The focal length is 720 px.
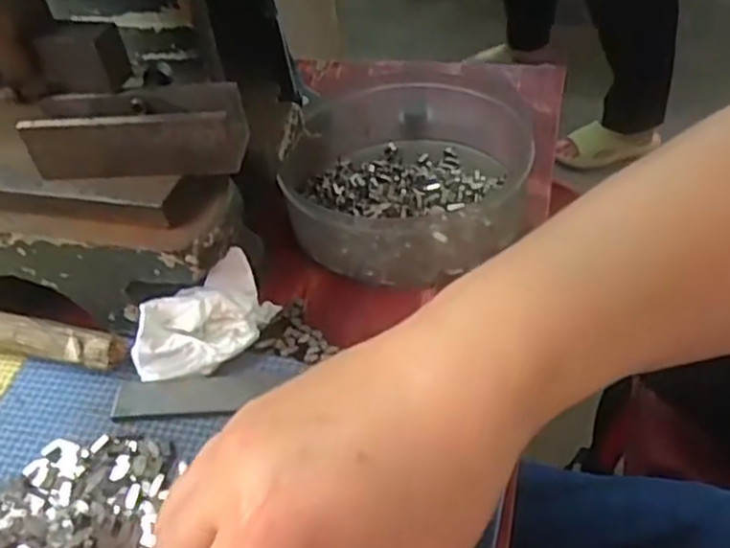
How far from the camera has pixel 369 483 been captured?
0.188 m

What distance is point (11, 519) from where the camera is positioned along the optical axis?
278 mm

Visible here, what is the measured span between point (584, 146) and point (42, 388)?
150.5 centimetres

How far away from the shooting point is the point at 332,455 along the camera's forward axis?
190 mm

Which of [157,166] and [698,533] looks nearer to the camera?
[157,166]

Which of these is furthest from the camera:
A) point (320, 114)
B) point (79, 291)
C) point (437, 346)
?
point (320, 114)

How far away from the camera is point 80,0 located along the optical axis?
395 millimetres

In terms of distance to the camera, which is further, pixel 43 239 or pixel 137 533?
pixel 43 239

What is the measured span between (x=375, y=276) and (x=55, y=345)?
0.157 metres

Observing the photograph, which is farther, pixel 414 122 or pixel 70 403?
pixel 414 122

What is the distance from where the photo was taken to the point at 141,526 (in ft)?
0.908

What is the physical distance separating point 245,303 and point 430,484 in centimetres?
15.9

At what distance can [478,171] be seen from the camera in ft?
1.392

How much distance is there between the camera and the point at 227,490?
19.4 centimetres

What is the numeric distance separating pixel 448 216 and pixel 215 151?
0.140m

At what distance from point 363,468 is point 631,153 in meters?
1.611

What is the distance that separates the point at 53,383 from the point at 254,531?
0.648 ft

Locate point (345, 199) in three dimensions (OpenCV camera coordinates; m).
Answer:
(-0.011, -0.043, 0.417)

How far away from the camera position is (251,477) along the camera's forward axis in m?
0.191

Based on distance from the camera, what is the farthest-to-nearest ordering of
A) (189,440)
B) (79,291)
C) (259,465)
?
(79,291) → (189,440) → (259,465)

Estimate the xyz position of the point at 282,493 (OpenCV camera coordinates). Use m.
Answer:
(-0.021, 0.056, 0.185)

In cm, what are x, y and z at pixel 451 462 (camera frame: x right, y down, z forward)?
(2.4, 5.1, 19.6)

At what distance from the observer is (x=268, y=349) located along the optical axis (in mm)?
343
